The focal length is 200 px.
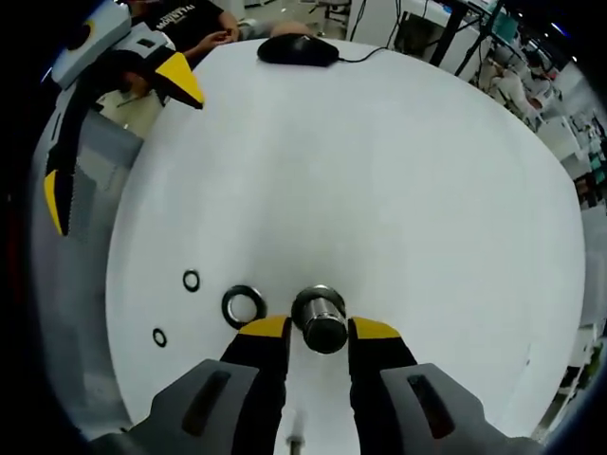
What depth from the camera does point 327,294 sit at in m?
0.123

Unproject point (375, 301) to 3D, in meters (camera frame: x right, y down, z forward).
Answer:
(0.048, 0.052, 0.137)

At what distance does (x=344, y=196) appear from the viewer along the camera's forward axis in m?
0.153

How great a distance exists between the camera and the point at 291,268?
142mm

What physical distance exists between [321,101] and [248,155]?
9.5 cm

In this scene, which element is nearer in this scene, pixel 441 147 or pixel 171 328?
pixel 171 328

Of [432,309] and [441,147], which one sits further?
[441,147]

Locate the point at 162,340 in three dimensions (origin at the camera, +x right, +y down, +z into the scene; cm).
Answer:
(-13.6, 10.0, 12.7)

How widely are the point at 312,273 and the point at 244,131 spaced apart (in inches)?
5.67

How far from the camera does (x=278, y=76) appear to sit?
0.187 metres

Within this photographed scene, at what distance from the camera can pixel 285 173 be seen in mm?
158

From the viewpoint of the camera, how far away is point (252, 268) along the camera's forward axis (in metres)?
0.142

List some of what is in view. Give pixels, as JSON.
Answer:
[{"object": "black mouse", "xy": [299, 49]}]

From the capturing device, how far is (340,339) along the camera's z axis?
0.240 feet

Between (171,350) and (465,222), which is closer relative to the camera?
(171,350)

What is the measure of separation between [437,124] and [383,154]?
3.87 inches

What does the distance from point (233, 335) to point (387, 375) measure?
120 mm

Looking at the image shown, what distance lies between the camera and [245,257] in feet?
0.471
